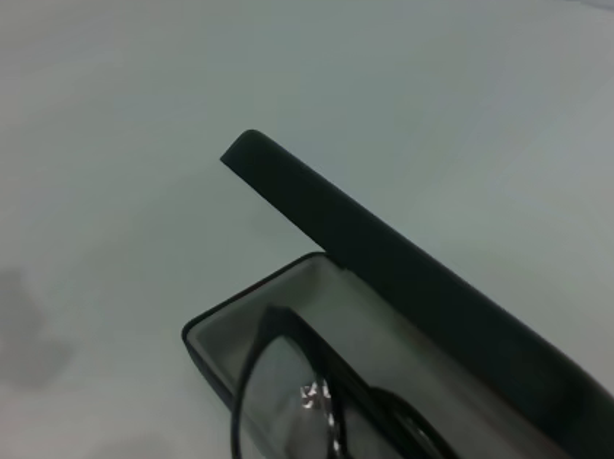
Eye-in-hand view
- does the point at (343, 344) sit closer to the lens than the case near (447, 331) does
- no
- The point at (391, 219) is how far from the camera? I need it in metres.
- The depth is 0.393 m.
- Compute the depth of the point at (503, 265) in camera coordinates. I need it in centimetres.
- Roughly 35.4 cm.
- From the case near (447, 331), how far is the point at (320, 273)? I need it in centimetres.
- About 12.1 cm, straight-line.
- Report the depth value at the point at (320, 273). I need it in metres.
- Somewhere near 0.350 m.
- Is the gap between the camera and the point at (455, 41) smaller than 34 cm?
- no
